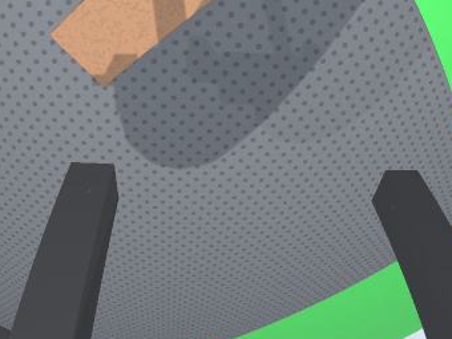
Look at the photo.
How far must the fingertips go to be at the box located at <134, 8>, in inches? 6.1 inches in a straight line.
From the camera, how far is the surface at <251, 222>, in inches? About 18.7 inches.
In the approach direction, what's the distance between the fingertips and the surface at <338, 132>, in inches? I'd say 9.7 inches.
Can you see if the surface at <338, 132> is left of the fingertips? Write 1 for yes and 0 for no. 0
